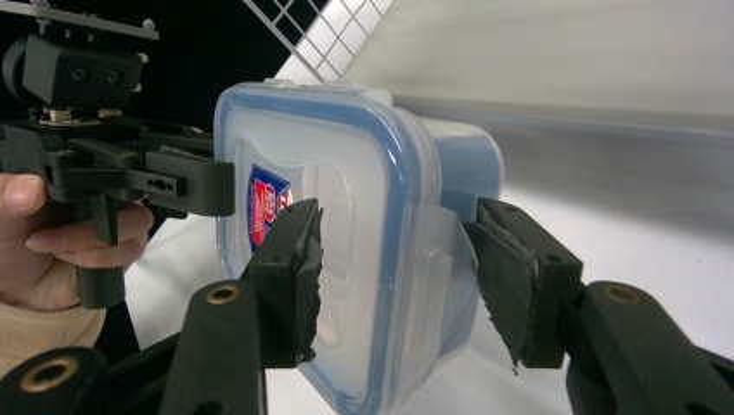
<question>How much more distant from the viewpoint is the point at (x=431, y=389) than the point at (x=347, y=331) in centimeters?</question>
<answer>Roughly 8.2 cm.</answer>
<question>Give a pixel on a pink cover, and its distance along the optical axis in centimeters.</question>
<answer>There isn't a pink cover in this view.</answer>
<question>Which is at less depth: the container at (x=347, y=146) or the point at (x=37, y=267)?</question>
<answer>That's the container at (x=347, y=146).</answer>
